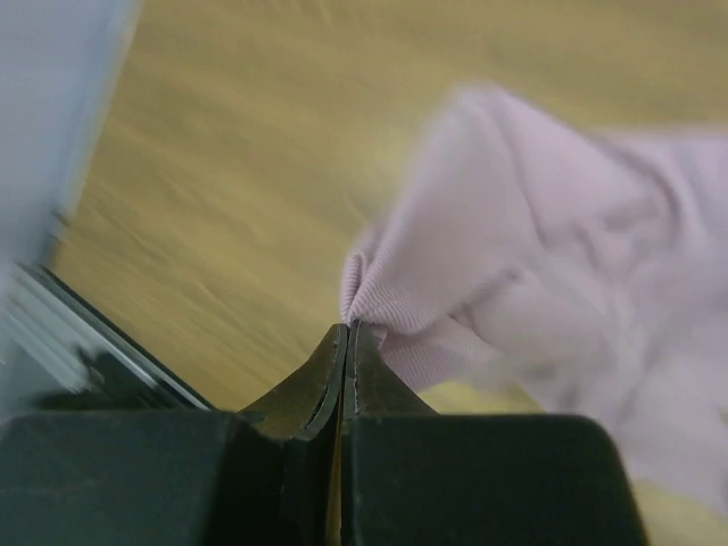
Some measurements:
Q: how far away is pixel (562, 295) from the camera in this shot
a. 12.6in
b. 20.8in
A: a
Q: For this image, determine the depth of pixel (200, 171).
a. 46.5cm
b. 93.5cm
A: a
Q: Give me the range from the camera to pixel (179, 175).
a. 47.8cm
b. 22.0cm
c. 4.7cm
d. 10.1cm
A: a
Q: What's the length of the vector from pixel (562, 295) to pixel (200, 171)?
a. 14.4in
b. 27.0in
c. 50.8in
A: a
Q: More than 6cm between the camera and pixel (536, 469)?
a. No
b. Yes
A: a
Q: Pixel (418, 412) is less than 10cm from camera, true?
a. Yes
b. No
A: a
